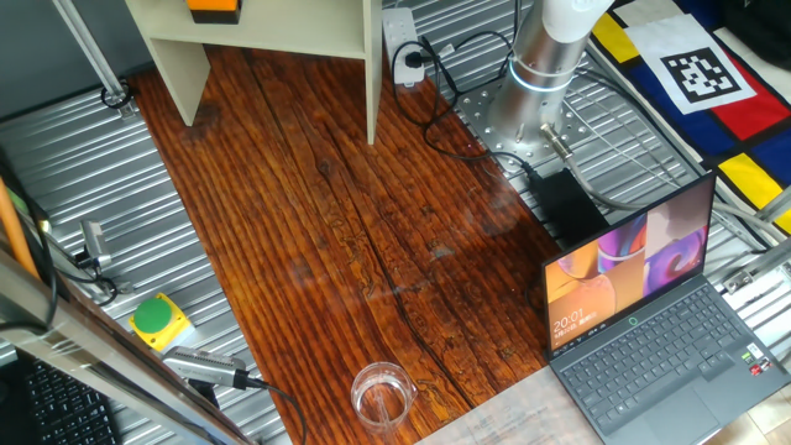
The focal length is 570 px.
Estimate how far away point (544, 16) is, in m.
0.940
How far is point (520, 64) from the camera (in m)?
1.062
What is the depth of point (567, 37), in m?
0.965
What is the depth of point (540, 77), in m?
1.053
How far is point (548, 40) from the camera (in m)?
0.976
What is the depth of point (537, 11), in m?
0.959
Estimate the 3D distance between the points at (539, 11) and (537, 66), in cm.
11.0
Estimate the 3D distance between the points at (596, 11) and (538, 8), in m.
0.093
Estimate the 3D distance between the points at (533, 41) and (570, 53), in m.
0.069
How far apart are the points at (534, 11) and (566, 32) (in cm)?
6.6
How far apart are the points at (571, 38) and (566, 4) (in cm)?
8.7
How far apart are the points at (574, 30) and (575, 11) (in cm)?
4.5
